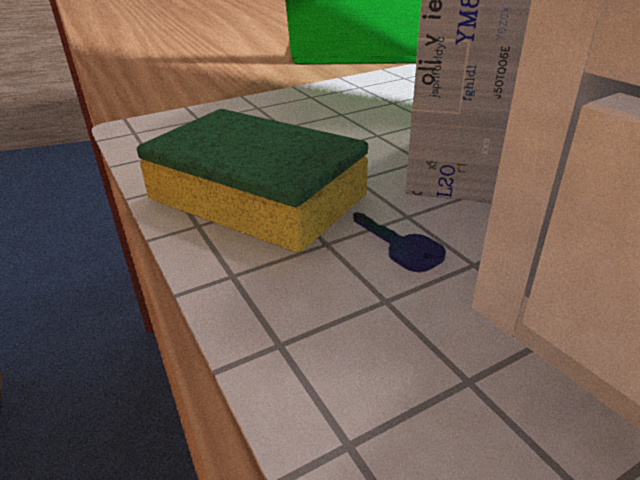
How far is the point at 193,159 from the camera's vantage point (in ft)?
0.68

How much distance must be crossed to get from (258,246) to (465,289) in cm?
8.1

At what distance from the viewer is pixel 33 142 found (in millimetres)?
2407

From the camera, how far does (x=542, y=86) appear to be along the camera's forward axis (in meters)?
0.12

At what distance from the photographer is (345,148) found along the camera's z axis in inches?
8.42

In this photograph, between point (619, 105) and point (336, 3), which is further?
point (336, 3)

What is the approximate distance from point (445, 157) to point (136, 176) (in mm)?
152

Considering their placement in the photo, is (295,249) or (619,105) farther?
(295,249)

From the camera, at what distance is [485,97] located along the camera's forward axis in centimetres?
20.2

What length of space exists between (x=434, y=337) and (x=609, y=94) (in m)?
0.08

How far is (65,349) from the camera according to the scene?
1.32 m

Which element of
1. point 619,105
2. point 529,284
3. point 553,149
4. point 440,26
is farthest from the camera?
point 440,26

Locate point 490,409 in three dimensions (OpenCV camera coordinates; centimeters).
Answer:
(4.6, 4.6, 13.7)

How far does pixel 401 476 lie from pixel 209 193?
5.18 inches

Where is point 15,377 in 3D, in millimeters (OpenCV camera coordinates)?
(-748, 338, 1244)

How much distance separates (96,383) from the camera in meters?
1.22

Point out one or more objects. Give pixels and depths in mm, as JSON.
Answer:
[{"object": "key", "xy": [406, 246], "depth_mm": 196}]

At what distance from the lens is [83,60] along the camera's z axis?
1.498ft
